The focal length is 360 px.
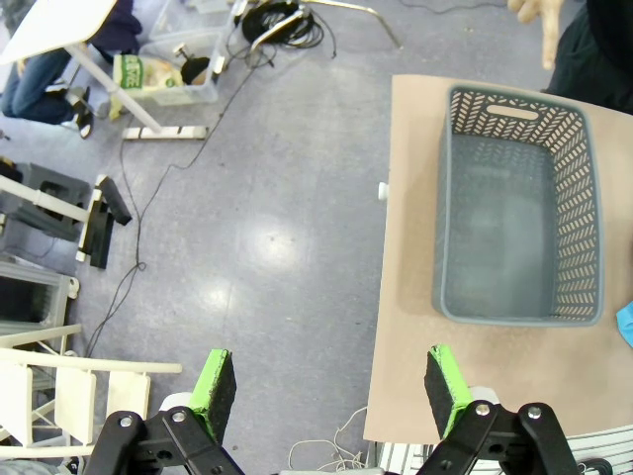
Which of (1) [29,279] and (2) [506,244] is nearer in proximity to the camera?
(2) [506,244]

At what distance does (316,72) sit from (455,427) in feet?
5.657

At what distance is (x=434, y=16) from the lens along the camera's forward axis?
157.2cm

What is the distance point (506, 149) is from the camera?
0.513 meters

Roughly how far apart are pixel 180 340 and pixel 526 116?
1.464m

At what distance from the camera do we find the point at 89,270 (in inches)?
62.02

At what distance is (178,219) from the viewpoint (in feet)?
5.066

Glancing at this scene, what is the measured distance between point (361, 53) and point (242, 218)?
0.968 m

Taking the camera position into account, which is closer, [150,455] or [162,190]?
[150,455]

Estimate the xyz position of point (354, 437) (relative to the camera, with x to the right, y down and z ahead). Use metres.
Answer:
(0.147, 0.771, 1.240)

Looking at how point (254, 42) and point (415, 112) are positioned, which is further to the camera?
point (254, 42)

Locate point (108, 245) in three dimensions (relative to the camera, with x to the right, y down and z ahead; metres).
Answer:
(-1.025, 0.038, 1.568)

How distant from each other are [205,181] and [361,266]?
79.0 cm

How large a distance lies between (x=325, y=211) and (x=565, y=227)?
105.0 centimetres

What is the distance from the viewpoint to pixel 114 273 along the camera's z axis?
154.6 cm

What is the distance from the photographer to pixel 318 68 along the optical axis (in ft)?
5.230

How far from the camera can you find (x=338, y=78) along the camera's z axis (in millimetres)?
1565

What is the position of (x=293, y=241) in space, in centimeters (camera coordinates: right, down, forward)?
(-9.3, 1.5, 143.8)

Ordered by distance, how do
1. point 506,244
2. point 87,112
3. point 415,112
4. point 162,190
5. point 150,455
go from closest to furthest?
1. point 150,455
2. point 506,244
3. point 415,112
4. point 162,190
5. point 87,112

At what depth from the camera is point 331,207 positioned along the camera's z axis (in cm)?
144.3

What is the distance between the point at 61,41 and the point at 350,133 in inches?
46.46

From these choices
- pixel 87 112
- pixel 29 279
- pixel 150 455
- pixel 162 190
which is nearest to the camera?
pixel 150 455

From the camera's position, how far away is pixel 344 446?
4.062 feet
